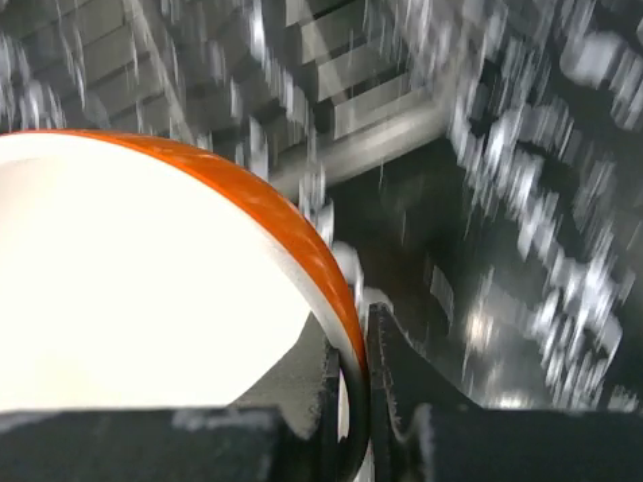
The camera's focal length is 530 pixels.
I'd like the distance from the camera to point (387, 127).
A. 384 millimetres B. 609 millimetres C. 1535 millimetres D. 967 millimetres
A. 384 millimetres
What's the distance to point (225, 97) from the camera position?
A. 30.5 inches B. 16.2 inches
B. 16.2 inches
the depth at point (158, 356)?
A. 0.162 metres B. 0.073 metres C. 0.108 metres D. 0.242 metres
A. 0.162 metres
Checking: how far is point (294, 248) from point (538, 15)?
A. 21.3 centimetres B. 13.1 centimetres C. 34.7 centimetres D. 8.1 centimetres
C. 34.7 centimetres
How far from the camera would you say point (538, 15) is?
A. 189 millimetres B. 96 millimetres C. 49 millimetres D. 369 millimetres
D. 369 millimetres
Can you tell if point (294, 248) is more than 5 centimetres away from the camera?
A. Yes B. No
A. Yes
